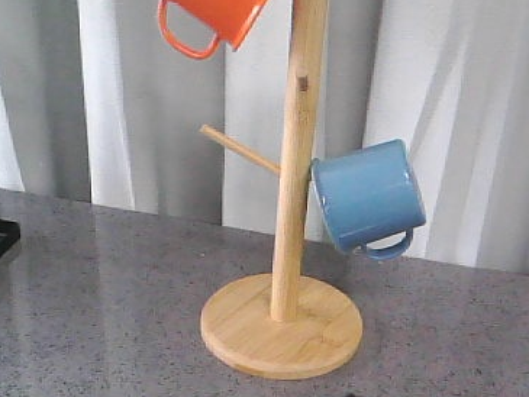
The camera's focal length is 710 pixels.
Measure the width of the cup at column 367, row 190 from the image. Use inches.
about 2.7 in
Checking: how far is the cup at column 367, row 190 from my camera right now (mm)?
about 491 mm
